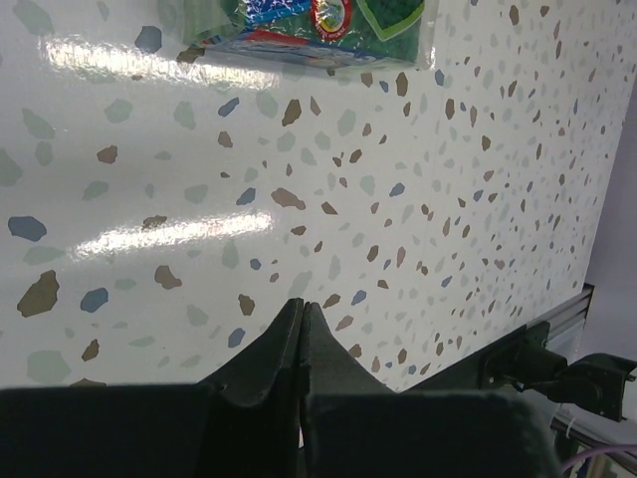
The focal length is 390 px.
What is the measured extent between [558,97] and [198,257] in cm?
48.8

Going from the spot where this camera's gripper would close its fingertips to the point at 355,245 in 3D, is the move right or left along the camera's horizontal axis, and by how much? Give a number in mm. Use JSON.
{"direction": "right", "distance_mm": 35}

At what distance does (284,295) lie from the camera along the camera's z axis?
11.83 inches

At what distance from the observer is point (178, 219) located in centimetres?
23.5

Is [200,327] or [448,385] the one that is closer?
[200,327]

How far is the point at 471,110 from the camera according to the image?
38.4cm

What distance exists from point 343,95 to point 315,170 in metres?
0.06

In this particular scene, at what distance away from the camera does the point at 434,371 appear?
18.56 inches

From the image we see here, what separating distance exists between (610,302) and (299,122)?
76.3cm

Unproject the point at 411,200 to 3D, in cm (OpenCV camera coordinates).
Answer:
(8.1, -3.9, 36.3)

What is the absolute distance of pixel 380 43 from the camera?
0.701ft

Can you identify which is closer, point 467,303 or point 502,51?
point 502,51

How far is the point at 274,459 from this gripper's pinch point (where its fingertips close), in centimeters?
8.9

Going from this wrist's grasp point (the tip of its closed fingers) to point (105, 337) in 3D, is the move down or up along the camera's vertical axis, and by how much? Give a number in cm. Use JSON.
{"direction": "down", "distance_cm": 3.1}

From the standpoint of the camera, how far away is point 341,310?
1.129 feet

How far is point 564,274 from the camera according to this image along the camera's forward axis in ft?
2.17

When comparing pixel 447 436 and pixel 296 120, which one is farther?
pixel 296 120

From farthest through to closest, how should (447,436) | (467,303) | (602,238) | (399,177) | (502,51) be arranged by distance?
1. (602,238)
2. (467,303)
3. (502,51)
4. (399,177)
5. (447,436)

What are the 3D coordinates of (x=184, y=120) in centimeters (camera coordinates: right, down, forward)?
(-8.1, -7.0, 22.3)

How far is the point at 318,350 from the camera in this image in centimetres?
9.4

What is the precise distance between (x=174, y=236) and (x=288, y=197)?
8.3cm

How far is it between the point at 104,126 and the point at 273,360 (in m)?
0.17

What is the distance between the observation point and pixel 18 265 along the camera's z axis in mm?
192

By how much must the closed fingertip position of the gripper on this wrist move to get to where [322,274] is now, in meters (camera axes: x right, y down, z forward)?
(0.006, 0.002, 0.171)

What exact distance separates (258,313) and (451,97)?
0.26 meters

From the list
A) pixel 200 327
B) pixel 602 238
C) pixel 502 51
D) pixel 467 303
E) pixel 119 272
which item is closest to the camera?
pixel 119 272

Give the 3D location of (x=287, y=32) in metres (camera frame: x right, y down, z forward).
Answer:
(-0.018, -0.098, 0.180)
